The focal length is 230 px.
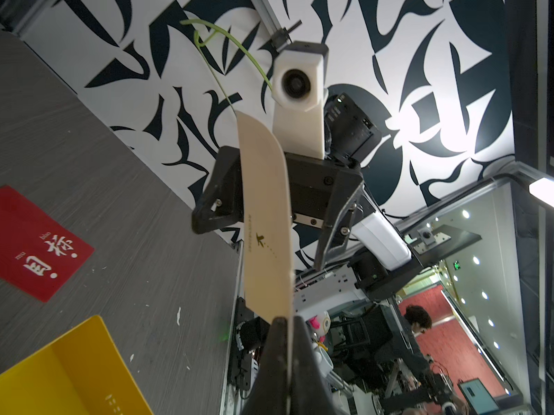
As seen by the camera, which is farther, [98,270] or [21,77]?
[21,77]

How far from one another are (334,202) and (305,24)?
529 millimetres

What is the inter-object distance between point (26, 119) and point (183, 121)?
0.998 feet

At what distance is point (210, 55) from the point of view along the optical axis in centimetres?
56.3

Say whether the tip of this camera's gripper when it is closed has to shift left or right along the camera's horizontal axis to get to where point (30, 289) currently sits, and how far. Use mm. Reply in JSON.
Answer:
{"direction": "left", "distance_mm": 330}

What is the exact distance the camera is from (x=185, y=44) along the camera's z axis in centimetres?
54.8

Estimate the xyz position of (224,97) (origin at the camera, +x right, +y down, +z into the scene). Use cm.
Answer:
(-14.0, -27.7, 61.5)

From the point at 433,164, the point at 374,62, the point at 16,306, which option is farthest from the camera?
the point at 433,164

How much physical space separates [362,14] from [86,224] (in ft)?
2.289

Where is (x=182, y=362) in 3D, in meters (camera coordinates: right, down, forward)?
(-0.181, 0.279, 0.460)

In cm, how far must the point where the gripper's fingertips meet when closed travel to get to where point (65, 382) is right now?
32.8

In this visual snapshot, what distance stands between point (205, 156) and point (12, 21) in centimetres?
45.1

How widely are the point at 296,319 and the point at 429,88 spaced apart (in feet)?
2.409

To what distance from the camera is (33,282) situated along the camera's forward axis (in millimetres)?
327

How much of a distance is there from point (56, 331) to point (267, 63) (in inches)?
24.24

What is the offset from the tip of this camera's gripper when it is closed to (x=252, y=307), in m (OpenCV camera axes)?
(-0.016, 0.004, 0.033)

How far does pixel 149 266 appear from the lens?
0.493 metres

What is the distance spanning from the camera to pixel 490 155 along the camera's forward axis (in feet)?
2.345

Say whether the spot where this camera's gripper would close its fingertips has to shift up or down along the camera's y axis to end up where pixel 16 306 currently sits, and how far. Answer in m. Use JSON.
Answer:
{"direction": "down", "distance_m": 0.068}

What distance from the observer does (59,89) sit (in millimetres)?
503

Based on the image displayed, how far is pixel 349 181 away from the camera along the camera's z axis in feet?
0.557

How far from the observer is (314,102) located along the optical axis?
164 mm

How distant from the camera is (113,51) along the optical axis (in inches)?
21.57

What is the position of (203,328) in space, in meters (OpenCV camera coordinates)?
(-0.165, 0.257, 0.541)

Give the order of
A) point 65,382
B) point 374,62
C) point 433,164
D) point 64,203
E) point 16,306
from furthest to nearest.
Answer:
point 433,164, point 374,62, point 64,203, point 16,306, point 65,382

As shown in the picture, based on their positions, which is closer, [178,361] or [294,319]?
[294,319]

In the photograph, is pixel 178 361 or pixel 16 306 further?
pixel 178 361
